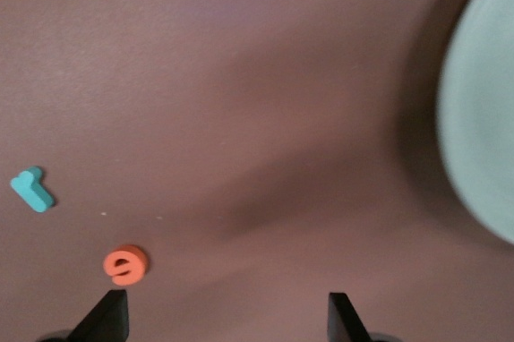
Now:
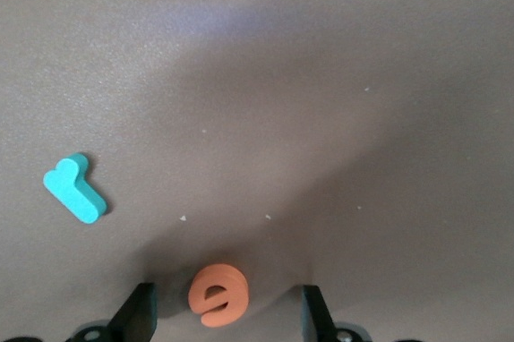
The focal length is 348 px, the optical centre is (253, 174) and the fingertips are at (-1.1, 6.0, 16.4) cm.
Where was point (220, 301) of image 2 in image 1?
[125, 269]
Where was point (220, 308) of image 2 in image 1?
[125, 273]
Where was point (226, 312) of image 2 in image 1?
[129, 276]
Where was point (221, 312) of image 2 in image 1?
[126, 276]
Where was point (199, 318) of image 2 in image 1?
[111, 278]
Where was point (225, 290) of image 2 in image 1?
[128, 262]
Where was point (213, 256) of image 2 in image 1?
[123, 239]
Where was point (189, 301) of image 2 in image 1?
[104, 267]
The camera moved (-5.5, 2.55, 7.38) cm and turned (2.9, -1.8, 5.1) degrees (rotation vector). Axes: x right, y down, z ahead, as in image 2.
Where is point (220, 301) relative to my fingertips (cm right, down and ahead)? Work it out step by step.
Match in image 1: (125, 269)
Lens distortion: small
Corrected for the turn = (125, 269) rotated by (-2.9, 1.8, -5.1) degrees = (145, 298)
Disparity in x = 145 − 220 = -75 px
Pixels from centre = 145 − 253 = -108 px
Depth = (focal length × move right − pixels from centre × move ahead) ÷ disparity = (348 × (-5.5) − (-108) × 7.38) ÷ (-75) = (-1914 − (-797.04)) ÷ (-75) = -1116.96 ÷ (-75) = 14.9 cm
Right of the camera = (x − centre x) × depth ÷ focal length = (220 − 253) × 14.9 ÷ 348 = -1.4 cm
Down from the camera = (y − centre y) × depth ÷ focal length = (301 − 174) × 14.9 ÷ 348 = 5.4 cm
Offset = (right, down, depth) − fingertips = (-1.4, 5.4, 14.9) − (-1.1, 6.0, 16.4) = (-0.3, -0.6, -1.5) cm
Between the fingers? yes
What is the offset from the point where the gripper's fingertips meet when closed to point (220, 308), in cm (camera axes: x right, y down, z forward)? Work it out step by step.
Match in image 1: (125, 273)
Lens distortion: small
Corrected for the turn = (125, 273) rotated by (-2.9, 1.8, -5.1) degrees = (145, 302)
Disparity in x = 145 − 220 = -75 px
Pixels from centre = 145 − 253 = -108 px
Depth = (focal length × move right − pixels from centre × move ahead) ÷ disparity = (348 × (-5.5) − (-108) × 7.38) ÷ (-75) = (-1914 − (-797.04)) ÷ (-75) = -1116.96 ÷ (-75) = 14.9 cm
Right of the camera = (x − centre x) × depth ÷ focal length = (220 − 253) × 14.9 ÷ 348 = -1.4 cm
Down from the camera = (y − centre y) × depth ÷ focal length = (308 − 174) × 14.9 ÷ 348 = 5.7 cm
Offset = (right, down, depth) − fingertips = (-1.4, 5.7, 14.9) − (-1.1, 6.0, 16.4) = (-0.3, -0.3, -1.5) cm
Between the fingers? yes
